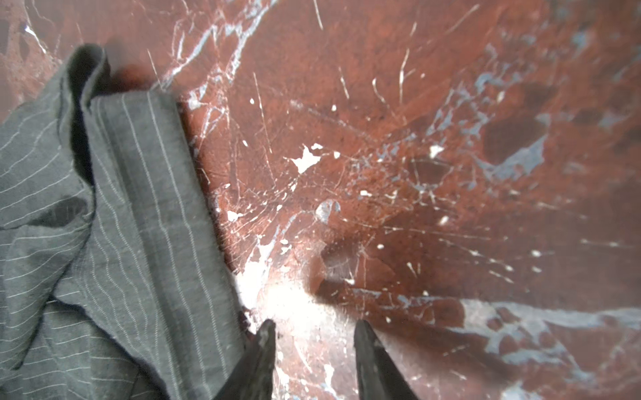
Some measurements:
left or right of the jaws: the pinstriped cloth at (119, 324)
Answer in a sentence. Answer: To grasp the pinstriped cloth, the jaws have to slide left.
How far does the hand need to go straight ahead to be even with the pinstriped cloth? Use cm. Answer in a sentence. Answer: The along-axis distance from the fingertips to the pinstriped cloth works out to 3.9 centimeters.
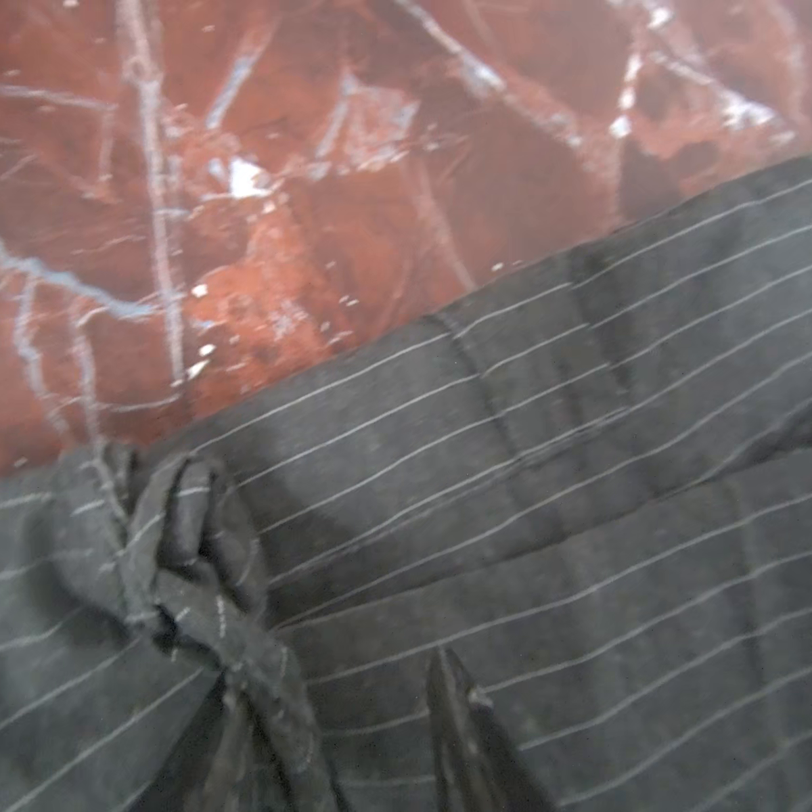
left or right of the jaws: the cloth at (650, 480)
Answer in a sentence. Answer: To grasp the cloth, the jaws have to slide right.
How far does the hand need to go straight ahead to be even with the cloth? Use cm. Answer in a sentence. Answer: The along-axis distance from the fingertips to the cloth works out to 4.0 centimeters.
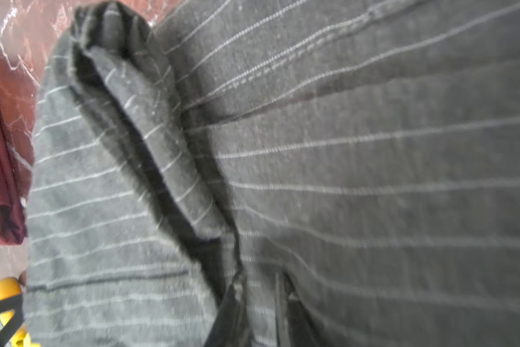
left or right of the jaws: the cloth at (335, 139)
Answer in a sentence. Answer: To grasp the cloth at (335, 139), the jaws have to slide right.
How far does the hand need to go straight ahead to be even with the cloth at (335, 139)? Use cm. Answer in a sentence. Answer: The along-axis distance from the fingertips to the cloth at (335, 139) works out to 1.0 centimeters.
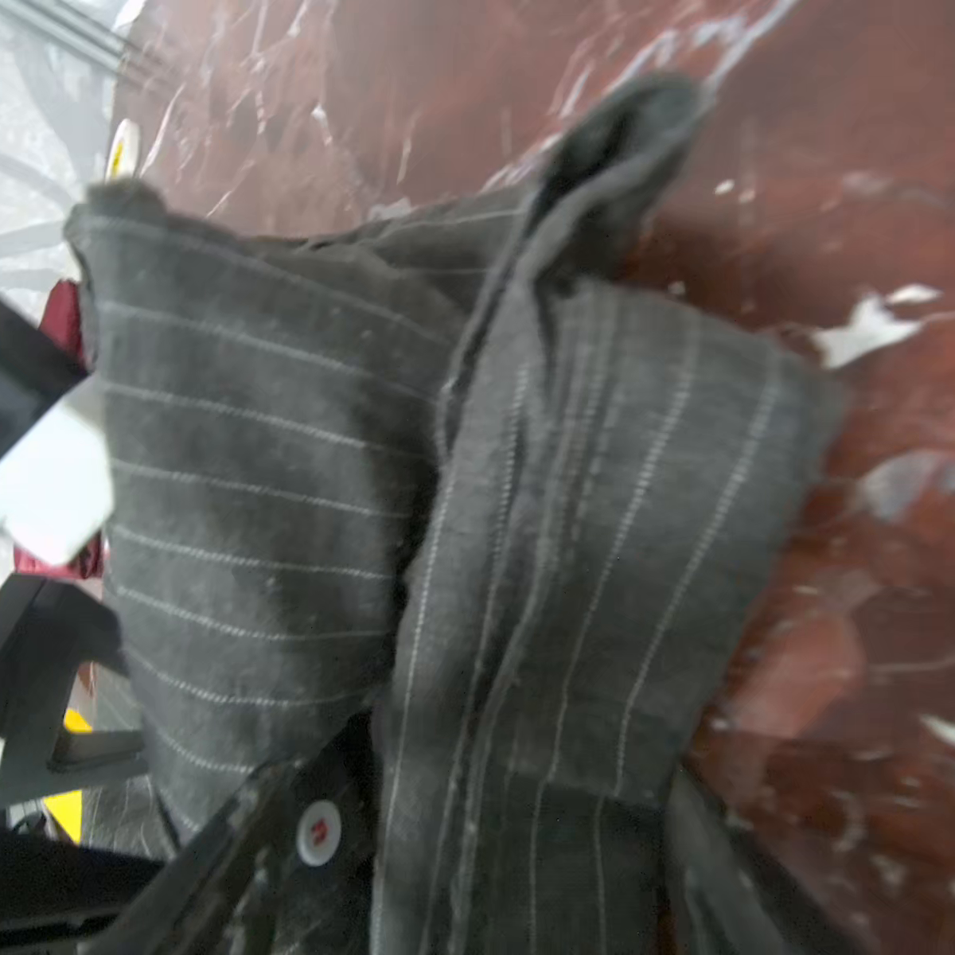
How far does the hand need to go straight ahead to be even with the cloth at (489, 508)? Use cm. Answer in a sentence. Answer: The along-axis distance from the fingertips to the cloth at (489, 508) works out to 0.8 centimeters.
